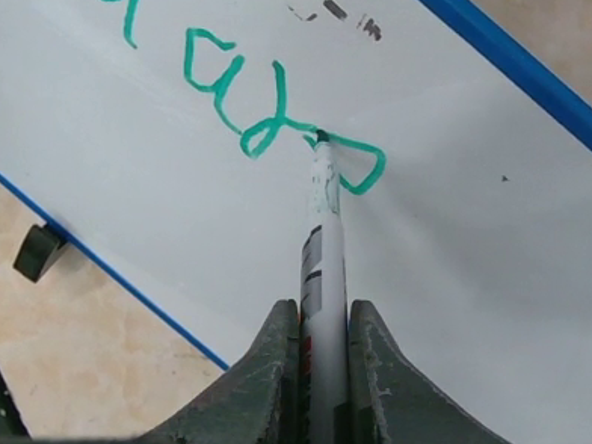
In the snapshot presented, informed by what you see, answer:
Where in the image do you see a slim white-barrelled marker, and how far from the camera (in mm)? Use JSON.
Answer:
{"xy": [323, 236], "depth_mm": 148}

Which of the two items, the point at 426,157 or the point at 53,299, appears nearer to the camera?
the point at 426,157

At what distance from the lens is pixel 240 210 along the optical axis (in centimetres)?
22.1

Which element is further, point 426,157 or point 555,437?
point 555,437

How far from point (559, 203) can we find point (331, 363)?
7.8 cm

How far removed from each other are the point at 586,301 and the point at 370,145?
0.069 m

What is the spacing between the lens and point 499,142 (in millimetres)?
149

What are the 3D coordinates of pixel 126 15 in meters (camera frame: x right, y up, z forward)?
(-0.049, 0.060, 0.194)

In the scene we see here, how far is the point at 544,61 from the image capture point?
1.028 ft

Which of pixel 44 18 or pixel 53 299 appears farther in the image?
pixel 53 299

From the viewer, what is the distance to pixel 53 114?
0.247 m

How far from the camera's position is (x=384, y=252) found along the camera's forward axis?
19.5 centimetres

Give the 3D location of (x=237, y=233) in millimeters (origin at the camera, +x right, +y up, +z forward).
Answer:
(-20, -4, 230)

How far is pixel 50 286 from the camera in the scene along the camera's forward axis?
33.0cm

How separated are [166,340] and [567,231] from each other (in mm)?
225

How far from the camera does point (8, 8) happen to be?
0.222 metres

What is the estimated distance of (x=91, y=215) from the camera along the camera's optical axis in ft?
0.920

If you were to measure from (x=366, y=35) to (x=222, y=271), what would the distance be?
125 mm
